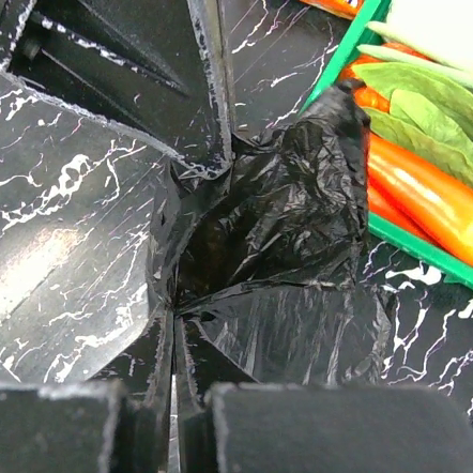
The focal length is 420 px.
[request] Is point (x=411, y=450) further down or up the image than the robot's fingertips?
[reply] down
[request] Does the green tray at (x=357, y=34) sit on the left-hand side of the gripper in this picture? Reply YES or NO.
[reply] NO
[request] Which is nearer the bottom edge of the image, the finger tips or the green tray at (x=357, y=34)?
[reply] the finger tips
